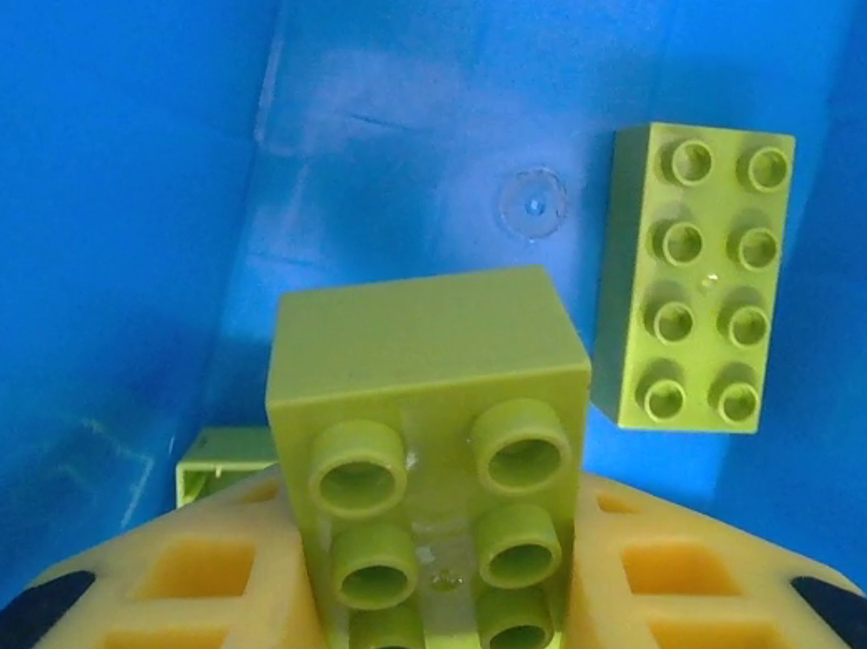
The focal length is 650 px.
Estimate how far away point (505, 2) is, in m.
0.141
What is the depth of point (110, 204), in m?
0.074
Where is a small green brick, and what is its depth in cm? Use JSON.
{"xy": [698, 193], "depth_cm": 13.0}
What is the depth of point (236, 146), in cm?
12.4
